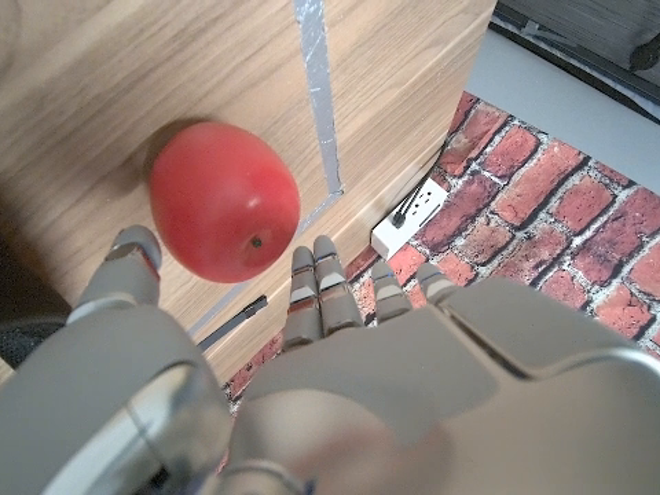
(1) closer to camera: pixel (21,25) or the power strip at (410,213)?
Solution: pixel (21,25)
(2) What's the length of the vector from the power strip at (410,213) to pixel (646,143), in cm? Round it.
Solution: approximately 132 cm
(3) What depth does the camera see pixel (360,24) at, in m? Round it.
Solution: approximately 0.20 m
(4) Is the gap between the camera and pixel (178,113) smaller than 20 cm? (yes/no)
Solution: yes
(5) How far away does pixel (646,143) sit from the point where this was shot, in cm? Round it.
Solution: approximately 128 cm
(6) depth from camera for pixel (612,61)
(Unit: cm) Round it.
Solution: approximately 127 cm
